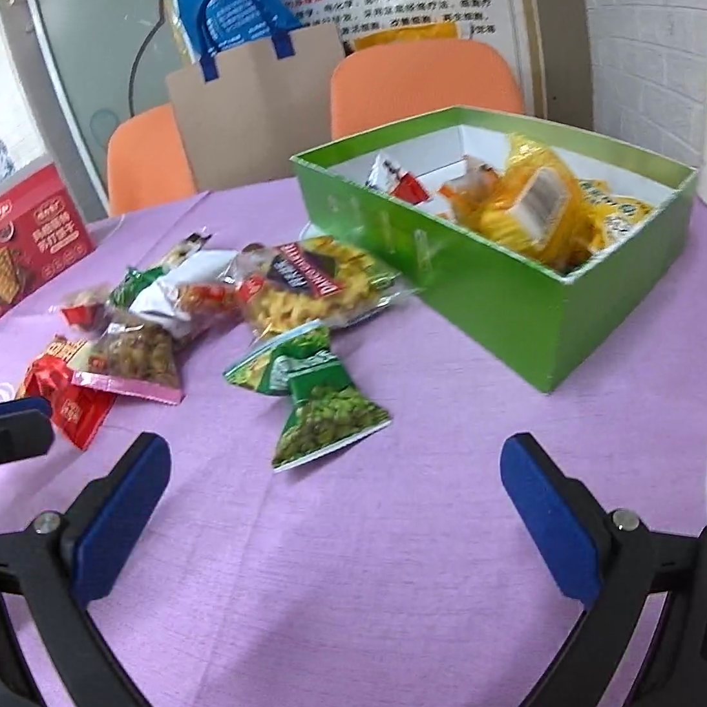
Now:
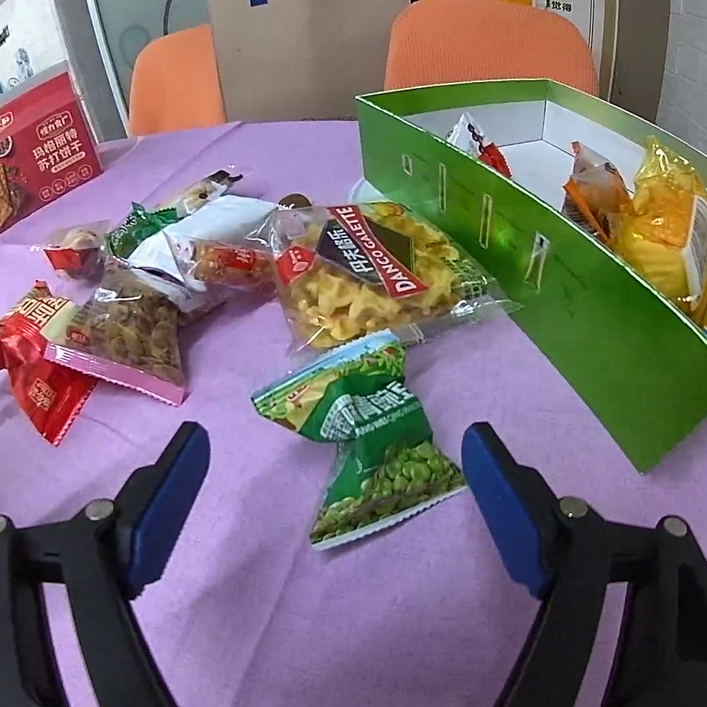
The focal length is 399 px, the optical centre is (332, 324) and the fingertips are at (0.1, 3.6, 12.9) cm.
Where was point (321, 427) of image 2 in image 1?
[269, 382]
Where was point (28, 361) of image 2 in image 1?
[59, 388]
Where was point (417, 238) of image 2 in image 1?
[341, 256]
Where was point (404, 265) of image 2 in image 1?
[329, 276]
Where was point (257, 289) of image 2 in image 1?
[229, 315]
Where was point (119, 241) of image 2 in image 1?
[121, 296]
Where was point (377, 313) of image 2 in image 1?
[312, 312]
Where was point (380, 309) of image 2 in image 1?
[313, 308]
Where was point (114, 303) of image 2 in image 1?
[124, 333]
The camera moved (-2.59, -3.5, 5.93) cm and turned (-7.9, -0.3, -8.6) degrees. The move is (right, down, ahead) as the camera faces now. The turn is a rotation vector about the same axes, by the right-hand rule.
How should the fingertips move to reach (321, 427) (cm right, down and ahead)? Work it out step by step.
In image 1: (269, 382)
Lens distortion: small
Corrected for the turn = (269, 382) rotated by (7.9, 0.3, 8.6) degrees = (268, 317)
Shift in y = 317 − 427 = -110 px
Pixels from centre = 317 − 324 = -7 px
Depth = (focal length × move down − pixels from centre × move ahead) ÷ shift = (399 × (-3.5) − (-7) × 5.93) ÷ (-110) = (-1396.5 − (-41.51)) ÷ (-110) = -1354.99 ÷ (-110) = 12.3 cm
Right of the camera = (x − centre x) × depth ÷ focal length = (321 − 332) × 12.3 ÷ 399 = -0.3 cm
Down from the camera = (y − centre y) × depth ÷ focal length = (427 − 324) × 12.3 ÷ 399 = 3.2 cm
From the fingertips = (right, down, depth) − fingertips = (-0.3, 3.2, 12.3) − (0.1, 3.6, 12.9) = (-0.4, -0.4, -0.6) cm
Is that point where the fingertips would close? yes
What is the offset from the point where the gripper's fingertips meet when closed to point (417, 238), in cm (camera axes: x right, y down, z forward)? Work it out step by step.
In image 1: (341, 256)
Lens distortion: small
Corrected for the turn = (341, 256) rotated by (7.9, 0.3, 8.6) degrees = (358, 200)
Shift in x = 358 − 417 = -59 px
Pixels from centre = 358 − 332 = 26 px
Depth = (focal length × move right − pixels from centre × move ahead) ÷ shift = (399 × (-2.59) − 26 × 5.93) ÷ (-59) = (-1033.41 − 154.18) ÷ (-59) = -1187.59 ÷ (-59) = 20.1 cm
Right of the camera ≈ 4.4 cm
Down from the camera ≈ -4.5 cm
From the fingertips = (right, down, depth) − fingertips = (4.4, -4.5, 20.1) − (0.1, 3.6, 12.9) = (4.3, -8.1, 7.2) cm
Is that point where the fingertips would close? no
